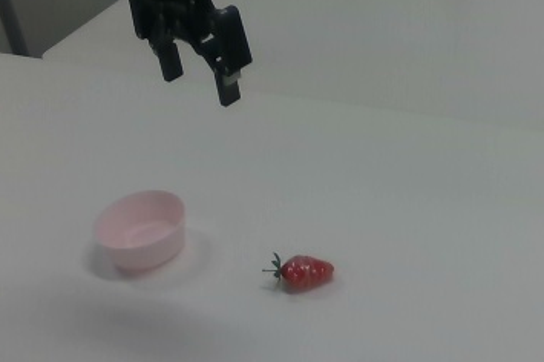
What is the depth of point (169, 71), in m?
0.966
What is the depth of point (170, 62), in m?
0.963
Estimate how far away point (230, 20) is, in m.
0.855
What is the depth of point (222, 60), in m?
0.868
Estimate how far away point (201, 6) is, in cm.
86.5
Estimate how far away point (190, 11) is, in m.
0.869
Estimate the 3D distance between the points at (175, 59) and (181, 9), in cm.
9.8
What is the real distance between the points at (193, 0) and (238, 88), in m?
0.097
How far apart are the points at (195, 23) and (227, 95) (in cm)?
7.8
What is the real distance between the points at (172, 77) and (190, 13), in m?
0.119
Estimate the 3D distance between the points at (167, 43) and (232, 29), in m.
0.121
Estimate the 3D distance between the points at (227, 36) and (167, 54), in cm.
12.5
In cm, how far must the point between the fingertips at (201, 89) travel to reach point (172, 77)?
4.3
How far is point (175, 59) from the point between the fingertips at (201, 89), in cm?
4.8
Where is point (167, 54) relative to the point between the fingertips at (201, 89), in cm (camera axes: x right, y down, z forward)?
-3.6, -3.7, 1.0
